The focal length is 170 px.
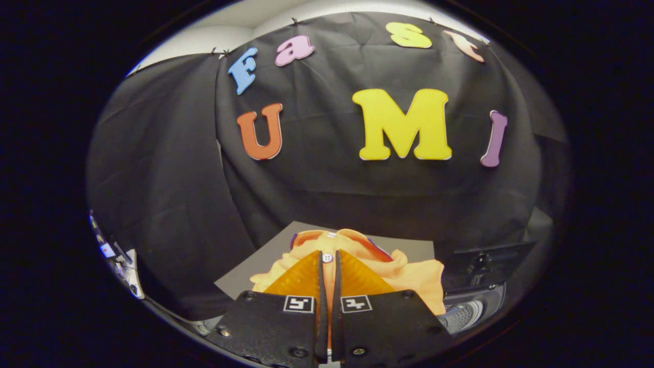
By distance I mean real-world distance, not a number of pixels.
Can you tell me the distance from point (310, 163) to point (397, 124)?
1.439 feet

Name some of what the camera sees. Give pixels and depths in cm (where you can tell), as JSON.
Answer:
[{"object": "white button", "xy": [327, 257]}, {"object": "flat grey mat", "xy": [265, 258], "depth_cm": 34.6}, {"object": "soft orange button-up shirt", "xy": [414, 278]}]

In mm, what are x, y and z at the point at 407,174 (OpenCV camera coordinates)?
(318, -80, 647)

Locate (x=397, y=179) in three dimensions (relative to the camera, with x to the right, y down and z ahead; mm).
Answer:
(280, -54, 673)

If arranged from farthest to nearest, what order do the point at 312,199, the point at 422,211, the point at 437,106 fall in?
the point at 312,199 > the point at 422,211 > the point at 437,106

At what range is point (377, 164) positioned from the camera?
67.4cm

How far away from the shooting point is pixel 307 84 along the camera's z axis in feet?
2.016

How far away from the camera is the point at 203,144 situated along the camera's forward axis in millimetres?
739

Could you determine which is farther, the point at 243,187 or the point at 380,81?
the point at 243,187

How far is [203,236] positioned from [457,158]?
54.50 inches

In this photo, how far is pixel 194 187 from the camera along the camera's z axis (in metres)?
0.713

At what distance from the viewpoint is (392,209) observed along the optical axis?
732 mm

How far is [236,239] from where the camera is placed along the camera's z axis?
0.973 metres

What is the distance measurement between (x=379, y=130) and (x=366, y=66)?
338 mm

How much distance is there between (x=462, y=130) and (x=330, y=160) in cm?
61.1

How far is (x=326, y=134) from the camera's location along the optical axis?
2.276 feet

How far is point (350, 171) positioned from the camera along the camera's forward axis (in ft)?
2.386

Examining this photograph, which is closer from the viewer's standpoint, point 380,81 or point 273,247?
point 273,247
